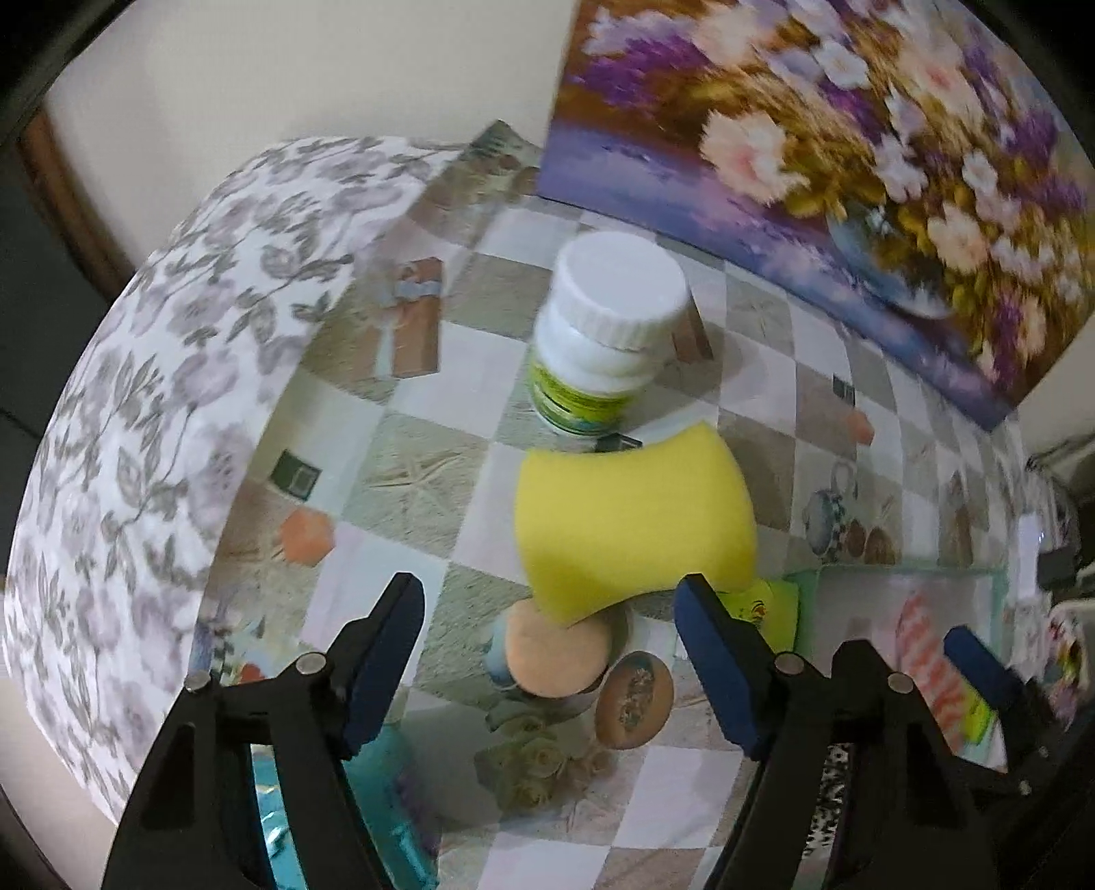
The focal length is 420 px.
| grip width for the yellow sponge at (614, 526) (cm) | 5.8 |
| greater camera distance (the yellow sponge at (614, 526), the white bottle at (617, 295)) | yellow sponge |
